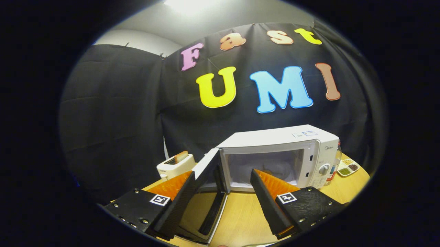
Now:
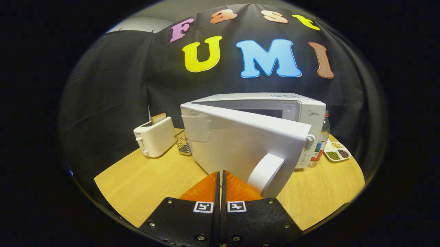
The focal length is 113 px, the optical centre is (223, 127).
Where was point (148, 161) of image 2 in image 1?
hidden
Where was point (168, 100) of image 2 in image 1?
[185, 134]
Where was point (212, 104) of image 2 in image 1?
[245, 150]
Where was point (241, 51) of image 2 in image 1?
[256, 84]
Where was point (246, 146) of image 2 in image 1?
hidden
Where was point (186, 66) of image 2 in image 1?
[202, 101]
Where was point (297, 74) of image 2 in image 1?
[309, 104]
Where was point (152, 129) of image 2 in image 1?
[178, 168]
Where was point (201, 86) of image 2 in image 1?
[219, 121]
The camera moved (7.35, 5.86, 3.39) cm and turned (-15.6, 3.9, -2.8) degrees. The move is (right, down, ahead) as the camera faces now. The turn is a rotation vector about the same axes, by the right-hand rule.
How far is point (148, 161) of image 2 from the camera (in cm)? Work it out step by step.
Same point in image 1: hidden, so can't triangulate
Depth by eye ~ 41.4 cm
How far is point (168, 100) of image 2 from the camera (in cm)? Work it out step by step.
Same point in image 1: (185, 134)
Lens distortion: too large to triangulate
Depth by eye ~ 78.1 cm
